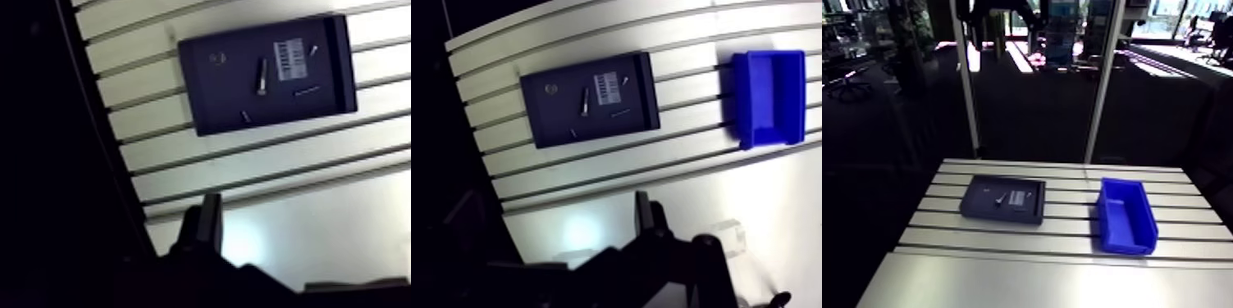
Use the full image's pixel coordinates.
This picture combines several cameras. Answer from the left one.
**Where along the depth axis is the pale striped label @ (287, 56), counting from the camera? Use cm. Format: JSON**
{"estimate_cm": 50.2}

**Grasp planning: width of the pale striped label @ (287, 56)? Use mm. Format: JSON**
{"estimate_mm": 38}

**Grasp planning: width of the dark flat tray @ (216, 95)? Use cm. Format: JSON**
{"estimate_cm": 12.9}

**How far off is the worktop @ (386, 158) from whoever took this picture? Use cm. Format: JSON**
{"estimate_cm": 55.4}

